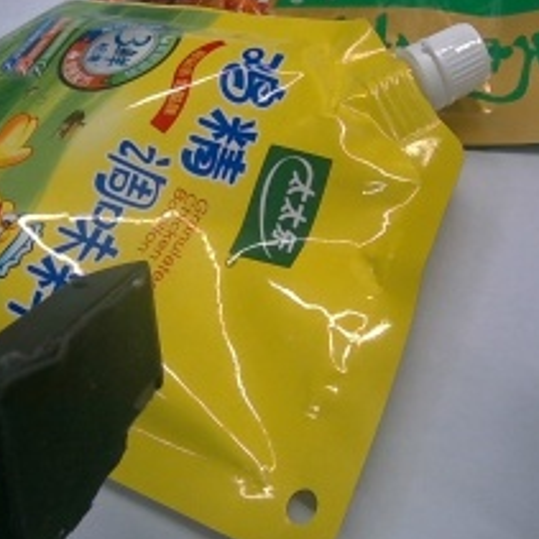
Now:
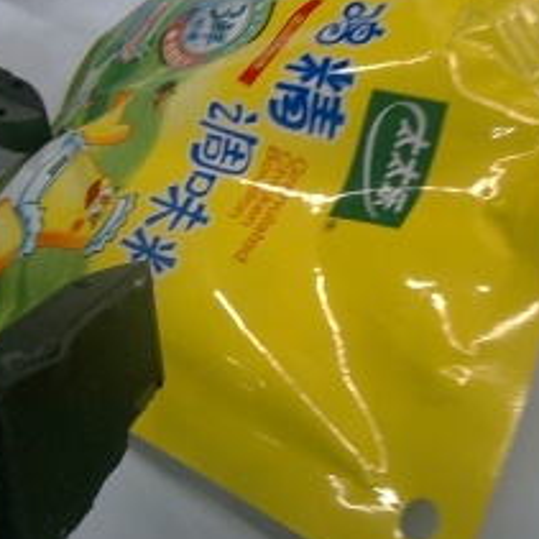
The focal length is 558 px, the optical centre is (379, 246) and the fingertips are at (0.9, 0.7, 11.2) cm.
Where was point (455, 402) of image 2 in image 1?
[333, 412]
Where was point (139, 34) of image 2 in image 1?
[36, 48]
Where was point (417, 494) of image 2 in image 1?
[300, 486]
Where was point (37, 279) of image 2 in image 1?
out of view
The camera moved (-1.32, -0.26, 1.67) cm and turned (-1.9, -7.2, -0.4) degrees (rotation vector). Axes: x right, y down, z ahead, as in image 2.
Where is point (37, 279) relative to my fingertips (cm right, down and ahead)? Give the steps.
Match in image 1: out of view, so can't triangulate
Depth by eye ≈ 15.0 cm
Right of the camera = (x - centre x) · depth / focal length = (37 - 379) · 15.0 / 558 = -9.2 cm
Down from the camera = (y - centre y) · depth / focal length = (279 - 246) · 15.0 / 558 = 0.9 cm
From the fingertips = (right, down, depth) - fingertips = (-9.2, 0.9, 15.0) - (0.9, 0.7, 11.2) = (-10.1, 0.2, 3.8) cm
Between the fingers? no
